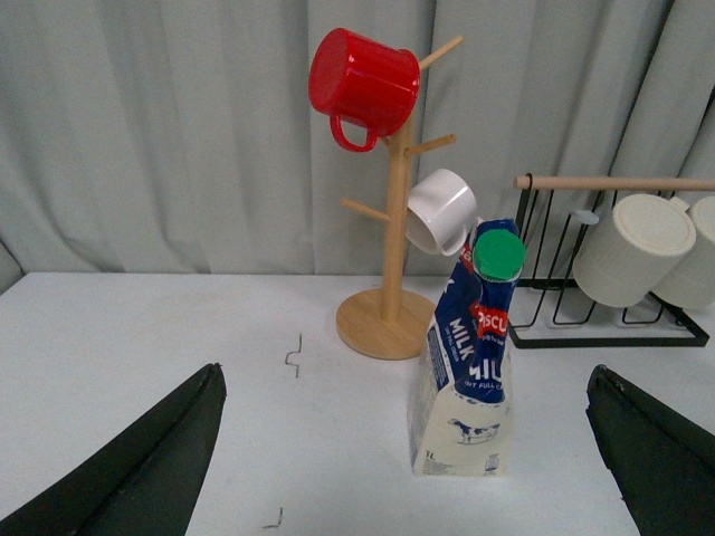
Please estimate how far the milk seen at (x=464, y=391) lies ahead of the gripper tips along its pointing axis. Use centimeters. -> about 13.6 cm
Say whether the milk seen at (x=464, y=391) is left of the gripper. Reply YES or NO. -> NO
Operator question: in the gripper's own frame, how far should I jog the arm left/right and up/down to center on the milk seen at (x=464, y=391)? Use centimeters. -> 6.1 cm right, then 14.2 cm down
